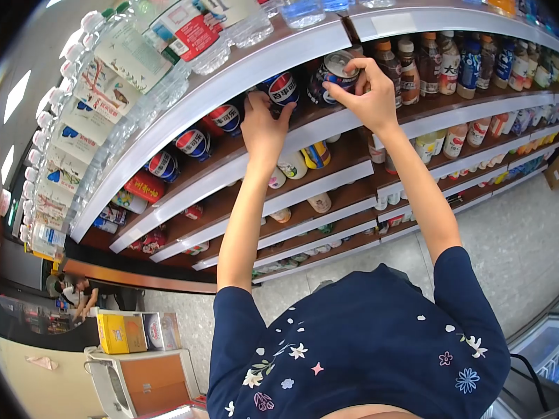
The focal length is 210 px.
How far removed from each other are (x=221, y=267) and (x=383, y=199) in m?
0.77

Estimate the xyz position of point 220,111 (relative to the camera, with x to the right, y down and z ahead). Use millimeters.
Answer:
(-113, -183, 360)

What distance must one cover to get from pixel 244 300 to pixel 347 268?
126.3 centimetres

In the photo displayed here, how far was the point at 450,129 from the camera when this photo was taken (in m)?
0.48

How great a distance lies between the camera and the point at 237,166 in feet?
1.38

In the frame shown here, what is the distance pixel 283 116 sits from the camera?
0.34 m

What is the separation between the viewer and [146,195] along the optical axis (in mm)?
455

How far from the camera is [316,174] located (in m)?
0.56

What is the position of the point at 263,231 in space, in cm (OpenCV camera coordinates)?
(-6.7, 9.1, 90.7)

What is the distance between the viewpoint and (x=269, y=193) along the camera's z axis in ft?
1.95

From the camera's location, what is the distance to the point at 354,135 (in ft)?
1.76

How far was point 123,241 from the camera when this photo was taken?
0.60m

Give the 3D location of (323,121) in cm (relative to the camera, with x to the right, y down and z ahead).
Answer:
(7.6, -15.8, 35.4)

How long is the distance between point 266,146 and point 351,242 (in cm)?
110.4

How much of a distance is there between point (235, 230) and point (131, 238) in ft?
1.61

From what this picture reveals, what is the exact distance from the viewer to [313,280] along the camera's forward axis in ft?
4.95
